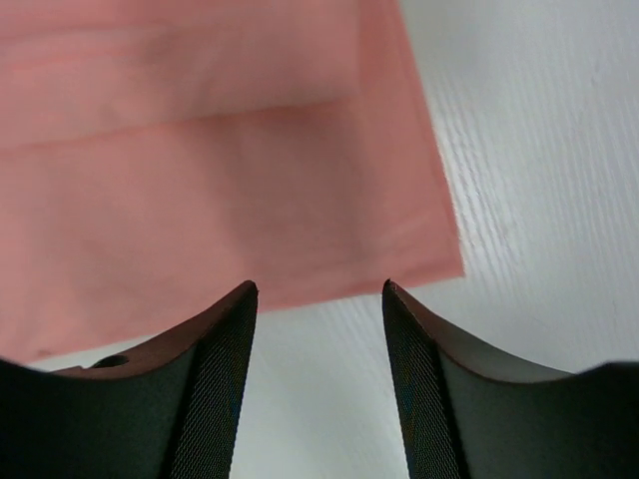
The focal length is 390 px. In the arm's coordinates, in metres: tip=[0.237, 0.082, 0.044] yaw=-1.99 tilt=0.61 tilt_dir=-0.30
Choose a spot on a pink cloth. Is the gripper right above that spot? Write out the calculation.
Pink cloth: at (196, 147)
Going straight down, the gripper lands at: (329, 248)
Error right in the image: about -0.060 m
Error up in the image: about 0.050 m
Image right, in the arm's axes = (cos(yaw), sin(yaw)) = (cos(-1.99), sin(-1.99)) = (-0.407, -0.913)
Image up, in the arm's axes = (-sin(yaw), cos(yaw)) = (0.913, -0.407)
Move = error right * image right + error up * image up = -0.060 * (-0.407, -0.913) + 0.050 * (0.913, -0.407) = (0.070, 0.034) m
Target = tip + move = (0.237, 0.082) + (0.070, 0.034) = (0.307, 0.116) m
Distance to move = sqrt(0.070^2 + 0.034^2) = 0.078 m
Lined up (within 0.02 m)? 0.078 >= 0.02, so no
